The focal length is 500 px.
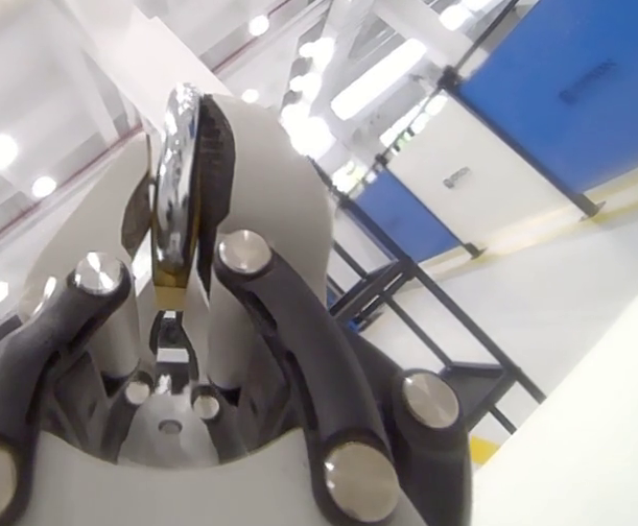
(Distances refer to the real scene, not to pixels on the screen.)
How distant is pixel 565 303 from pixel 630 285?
0.365 m

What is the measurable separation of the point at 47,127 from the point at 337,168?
3324 millimetres

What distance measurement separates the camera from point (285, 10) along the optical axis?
14.876ft

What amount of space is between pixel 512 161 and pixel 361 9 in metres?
2.493

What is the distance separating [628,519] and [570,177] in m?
3.226

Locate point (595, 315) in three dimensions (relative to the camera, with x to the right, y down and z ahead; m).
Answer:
(1.083, 0.186, 2.358)

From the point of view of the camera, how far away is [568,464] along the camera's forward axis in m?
0.549

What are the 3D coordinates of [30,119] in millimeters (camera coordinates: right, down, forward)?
(-2211, -1066, 3437)

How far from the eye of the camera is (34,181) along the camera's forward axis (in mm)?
4154

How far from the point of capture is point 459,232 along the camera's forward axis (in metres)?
4.372

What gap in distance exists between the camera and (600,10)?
231.6cm

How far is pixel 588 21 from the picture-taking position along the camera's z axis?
7.867ft

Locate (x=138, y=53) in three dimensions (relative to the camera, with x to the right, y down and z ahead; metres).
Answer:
(-1.014, -1.198, 2.632)

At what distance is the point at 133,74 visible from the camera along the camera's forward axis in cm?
262.8

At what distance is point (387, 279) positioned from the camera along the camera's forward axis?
4.330 feet

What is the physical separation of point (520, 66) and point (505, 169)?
0.785 metres

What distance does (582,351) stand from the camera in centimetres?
221.2

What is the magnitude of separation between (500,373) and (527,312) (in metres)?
1.763
